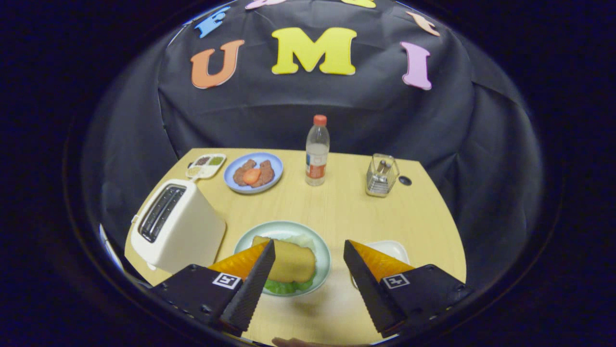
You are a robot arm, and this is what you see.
- What's the camera depth reading for the pale green plate at (323, 250)?
Options: 30 cm | 11 cm | 18 cm | 49 cm
- 30 cm
- What's the camera depth reading for the surface at (385, 178)?
Options: 59 cm | 40 cm
- 40 cm
- If you measured from the camera, would the surface at (198, 192) or the desk at (337, 206) be closer?
Options: the surface at (198, 192) | the desk at (337, 206)
- the surface at (198, 192)
- What's the z-distance of the small divided dish at (206, 166) from the camera?
Options: 27 cm | 15 cm | 8 cm | 51 cm
- 51 cm
